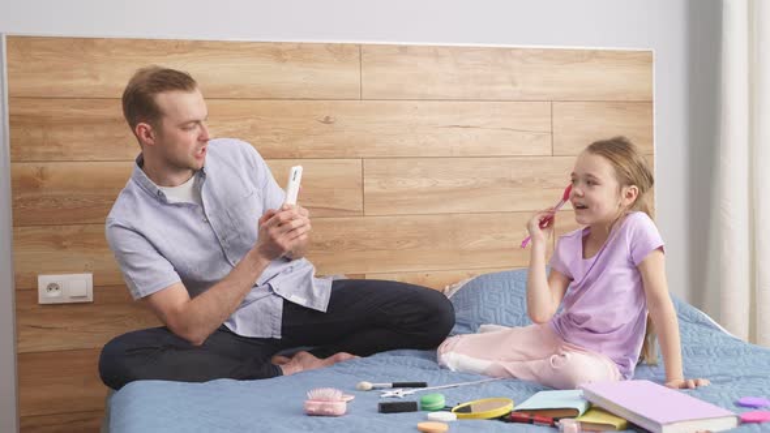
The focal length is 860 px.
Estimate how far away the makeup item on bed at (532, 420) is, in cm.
144.1
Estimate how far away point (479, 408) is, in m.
1.49
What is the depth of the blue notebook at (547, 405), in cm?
146.1
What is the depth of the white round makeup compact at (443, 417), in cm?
144.9
